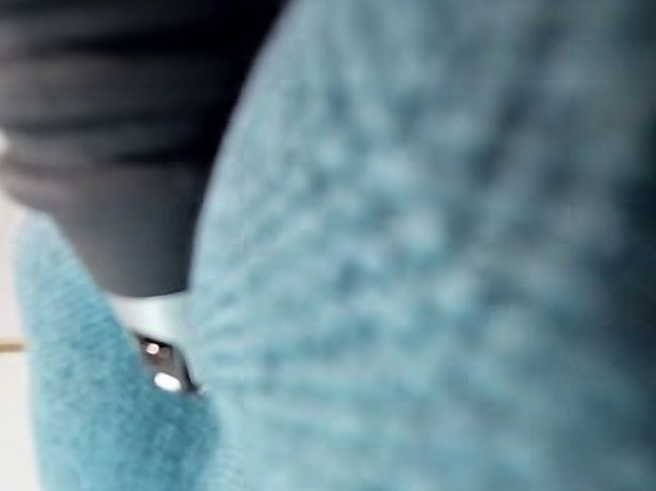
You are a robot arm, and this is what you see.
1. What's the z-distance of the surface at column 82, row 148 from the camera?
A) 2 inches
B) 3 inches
B
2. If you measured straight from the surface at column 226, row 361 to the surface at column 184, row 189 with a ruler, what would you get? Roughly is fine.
2 inches
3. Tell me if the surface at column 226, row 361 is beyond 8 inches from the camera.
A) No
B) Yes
A
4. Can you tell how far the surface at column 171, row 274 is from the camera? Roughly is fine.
3 inches
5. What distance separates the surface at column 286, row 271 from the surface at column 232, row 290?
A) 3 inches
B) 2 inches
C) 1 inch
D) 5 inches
B
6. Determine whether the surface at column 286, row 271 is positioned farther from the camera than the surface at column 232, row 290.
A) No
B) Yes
A
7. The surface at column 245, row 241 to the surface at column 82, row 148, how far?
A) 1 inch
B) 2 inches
B
